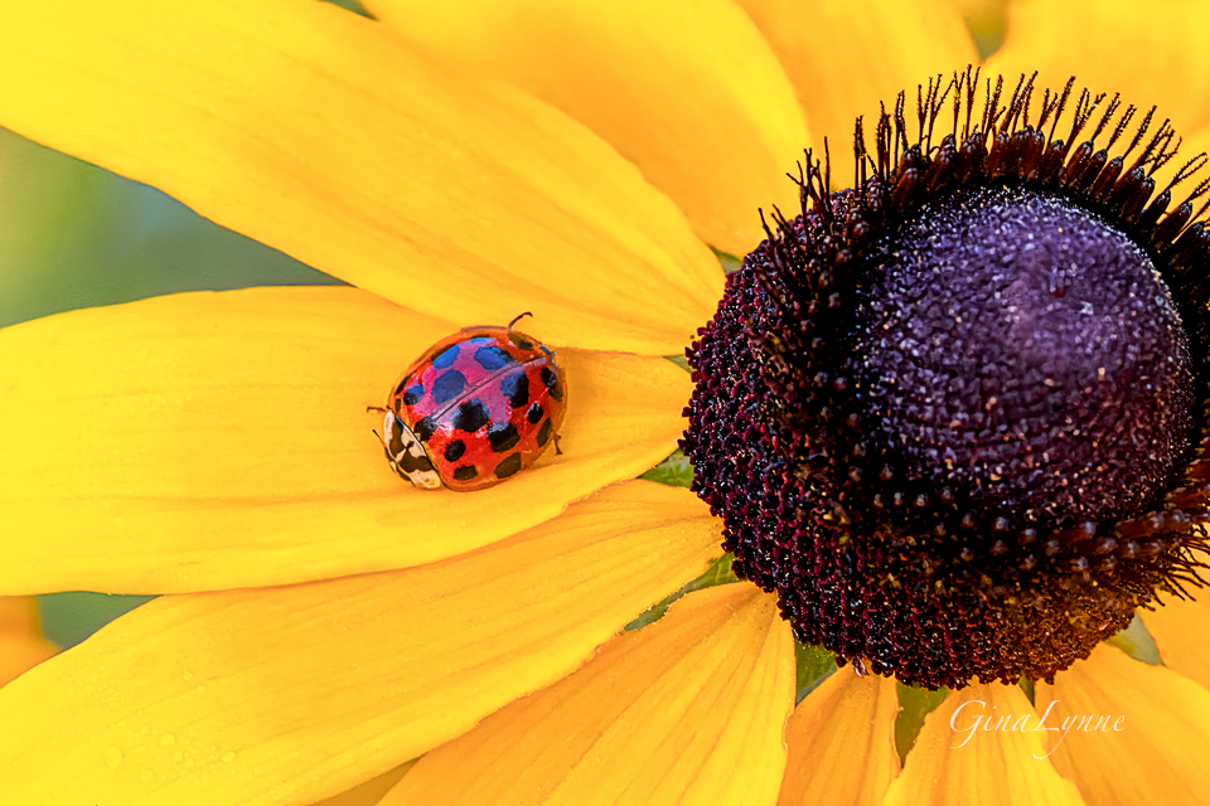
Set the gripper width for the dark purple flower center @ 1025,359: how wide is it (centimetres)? 1.1 centimetres
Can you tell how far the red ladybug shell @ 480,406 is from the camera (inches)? 2.3 inches
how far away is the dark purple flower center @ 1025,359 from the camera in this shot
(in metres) 0.048 metres
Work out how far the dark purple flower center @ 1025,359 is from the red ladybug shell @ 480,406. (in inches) 0.8 inches
